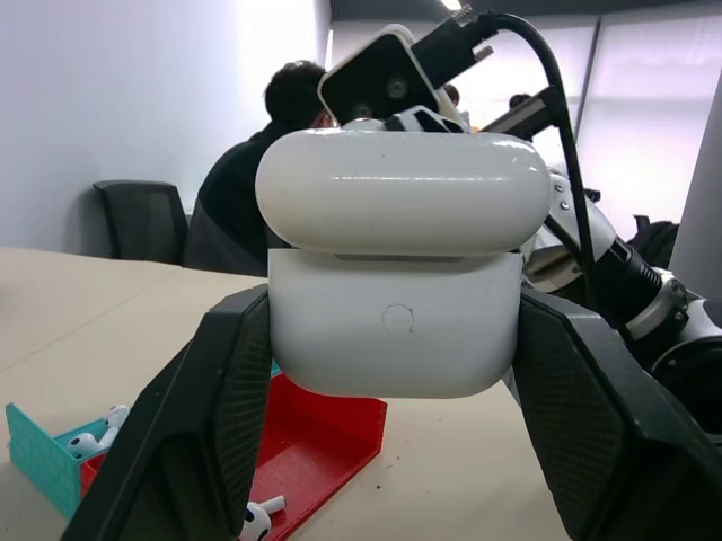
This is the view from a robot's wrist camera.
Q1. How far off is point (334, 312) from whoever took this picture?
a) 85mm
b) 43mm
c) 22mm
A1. a

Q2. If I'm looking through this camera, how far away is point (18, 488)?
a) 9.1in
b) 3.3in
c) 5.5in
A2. a

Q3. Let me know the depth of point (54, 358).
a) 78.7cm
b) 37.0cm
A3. b

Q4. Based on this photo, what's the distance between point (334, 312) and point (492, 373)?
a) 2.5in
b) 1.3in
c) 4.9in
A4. b

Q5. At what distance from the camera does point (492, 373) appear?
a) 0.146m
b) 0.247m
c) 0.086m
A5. c

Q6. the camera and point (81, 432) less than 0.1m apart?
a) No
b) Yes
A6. a

